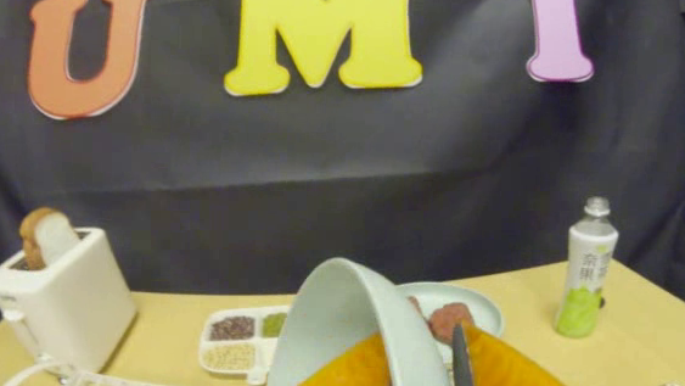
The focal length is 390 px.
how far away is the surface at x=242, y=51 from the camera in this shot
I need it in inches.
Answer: It's 24.8in away.
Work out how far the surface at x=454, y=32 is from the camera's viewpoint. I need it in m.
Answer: 0.639m.
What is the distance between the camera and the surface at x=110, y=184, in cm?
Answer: 66.2cm.
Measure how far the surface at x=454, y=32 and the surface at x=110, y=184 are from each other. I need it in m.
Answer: 0.730m or so.
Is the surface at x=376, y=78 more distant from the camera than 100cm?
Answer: No
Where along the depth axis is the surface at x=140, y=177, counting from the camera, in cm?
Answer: 66.5cm or so.
